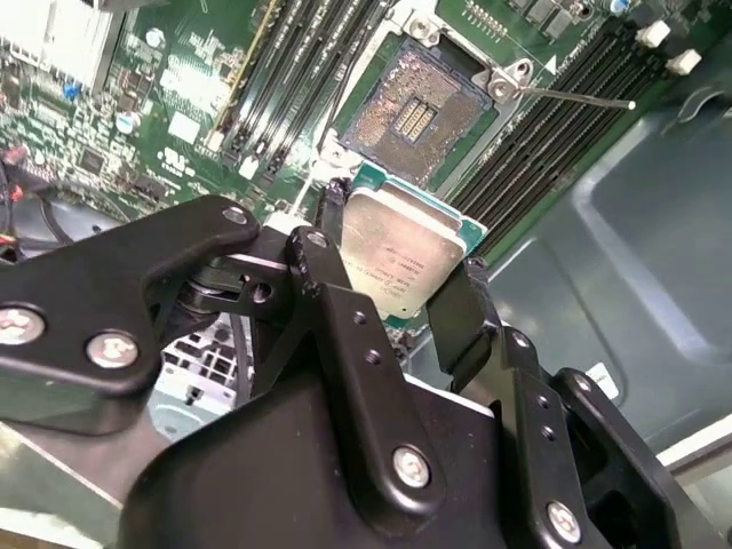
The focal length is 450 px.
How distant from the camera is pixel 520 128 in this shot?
0.732 feet

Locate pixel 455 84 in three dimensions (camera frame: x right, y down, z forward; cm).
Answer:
(4.3, -8.8, 21.1)

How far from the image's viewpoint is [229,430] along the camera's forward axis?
63 mm

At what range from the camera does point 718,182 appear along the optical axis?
0.572 feet

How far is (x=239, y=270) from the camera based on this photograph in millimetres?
102

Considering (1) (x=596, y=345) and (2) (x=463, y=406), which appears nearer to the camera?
(2) (x=463, y=406)

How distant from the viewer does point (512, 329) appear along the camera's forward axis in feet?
0.410

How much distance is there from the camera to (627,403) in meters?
0.159

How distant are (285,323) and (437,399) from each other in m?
0.042

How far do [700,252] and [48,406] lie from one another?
0.654 ft

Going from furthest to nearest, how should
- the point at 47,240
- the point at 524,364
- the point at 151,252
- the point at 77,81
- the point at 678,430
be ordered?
the point at 47,240, the point at 77,81, the point at 678,430, the point at 524,364, the point at 151,252

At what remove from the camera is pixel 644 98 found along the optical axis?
213 mm

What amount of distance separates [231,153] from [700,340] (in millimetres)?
206

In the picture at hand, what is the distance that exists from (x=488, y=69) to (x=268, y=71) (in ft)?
0.335

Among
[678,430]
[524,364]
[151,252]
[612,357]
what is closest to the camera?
[151,252]

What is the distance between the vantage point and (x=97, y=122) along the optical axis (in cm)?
22.9

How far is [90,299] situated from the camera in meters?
0.066

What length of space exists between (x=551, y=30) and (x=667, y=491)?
0.182m

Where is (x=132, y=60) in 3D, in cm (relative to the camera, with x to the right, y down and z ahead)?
(-11.0, -10.0, 21.2)

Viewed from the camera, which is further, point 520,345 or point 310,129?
point 310,129

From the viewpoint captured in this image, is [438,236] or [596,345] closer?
[438,236]

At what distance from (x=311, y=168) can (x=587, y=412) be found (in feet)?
0.589

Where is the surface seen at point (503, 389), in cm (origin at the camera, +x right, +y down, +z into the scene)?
(3.1, 2.6, 9.9)
